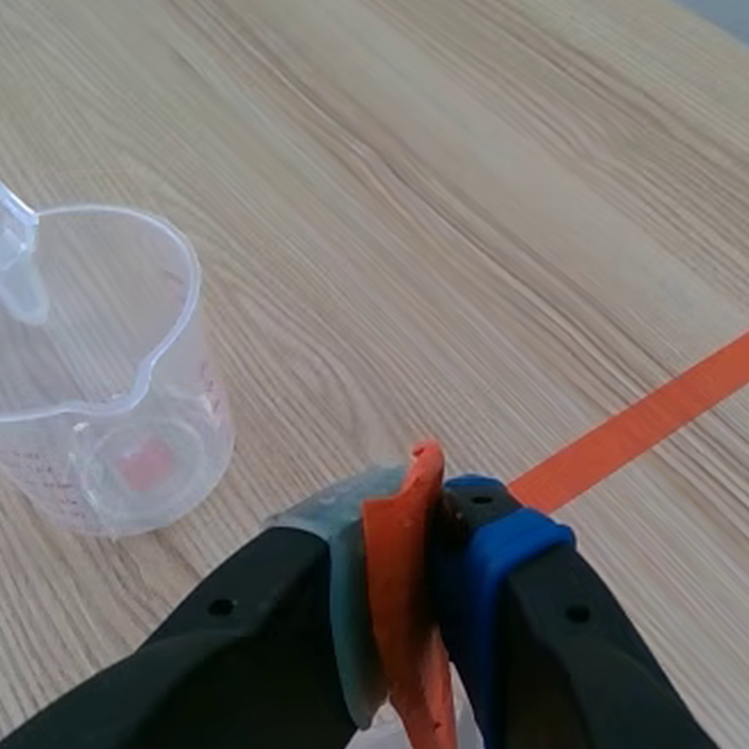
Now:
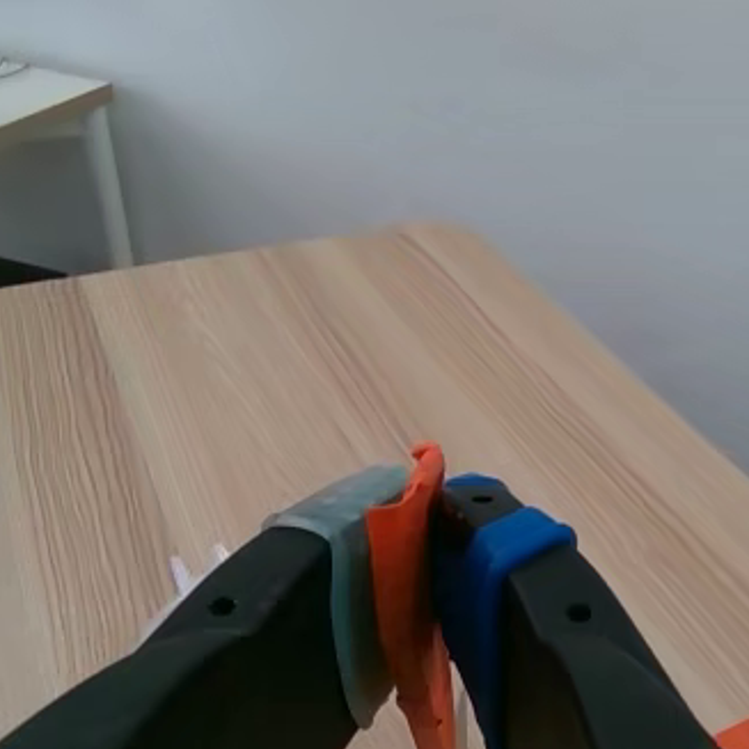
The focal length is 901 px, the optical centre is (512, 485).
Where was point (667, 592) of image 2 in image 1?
[643, 182]
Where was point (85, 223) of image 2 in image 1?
out of view
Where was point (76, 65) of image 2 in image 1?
out of view
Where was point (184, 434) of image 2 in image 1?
out of view
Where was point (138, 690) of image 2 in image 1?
on the gripper
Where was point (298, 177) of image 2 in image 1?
out of view
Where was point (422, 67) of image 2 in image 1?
out of view
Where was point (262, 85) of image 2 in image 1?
out of view
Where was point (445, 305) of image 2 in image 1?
out of view
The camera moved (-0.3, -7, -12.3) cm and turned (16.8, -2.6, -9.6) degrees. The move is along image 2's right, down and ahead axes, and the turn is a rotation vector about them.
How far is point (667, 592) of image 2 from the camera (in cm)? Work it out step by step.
Same point in image 1: (643, 182)
Lens distortion: small
With the camera's turn undone = (643, 182) rotated by (-16.8, 2.6, 9.6) degrees = (703, 482)
Shift in y = 482 - 592 = -110 px
Pixels from centre = 482 - 485 = -3 px
Depth = (focal length * move down - pixels from centre * move ahead) / shift = (901 * (-7) - (-3) * (-12.3)) / (-110) = (-6307 - 36.9) / (-110) = -6343.9 / (-110) = 57.7 cm
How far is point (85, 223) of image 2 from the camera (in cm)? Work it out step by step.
Same point in image 1: out of view, so can't triangulate
Depth ~ 129.2 cm
